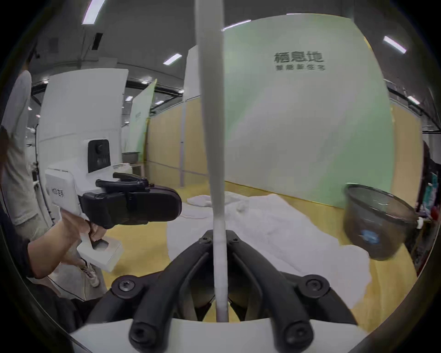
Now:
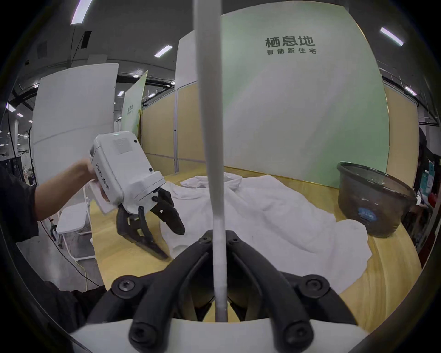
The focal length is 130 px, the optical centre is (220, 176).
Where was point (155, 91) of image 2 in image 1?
[163, 98]
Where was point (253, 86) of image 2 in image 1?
[262, 103]
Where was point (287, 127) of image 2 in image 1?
[294, 146]
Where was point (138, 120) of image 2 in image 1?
[145, 128]
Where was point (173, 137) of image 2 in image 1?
[180, 149]
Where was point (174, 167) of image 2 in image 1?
[179, 180]
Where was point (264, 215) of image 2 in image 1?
[269, 239]
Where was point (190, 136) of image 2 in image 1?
[197, 149]
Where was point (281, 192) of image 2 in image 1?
[286, 214]
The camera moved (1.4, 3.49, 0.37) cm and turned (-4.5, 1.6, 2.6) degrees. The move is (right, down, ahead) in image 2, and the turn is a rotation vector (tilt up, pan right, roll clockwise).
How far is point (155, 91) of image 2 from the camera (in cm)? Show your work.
Same point in image 1: (163, 98)
Lens distortion: too large to triangulate
Depth by eye ≈ 492.3 cm
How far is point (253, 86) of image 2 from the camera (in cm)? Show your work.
Same point in image 1: (262, 103)
Lens distortion: too large to triangulate
Depth by eye ≈ 62.7 cm
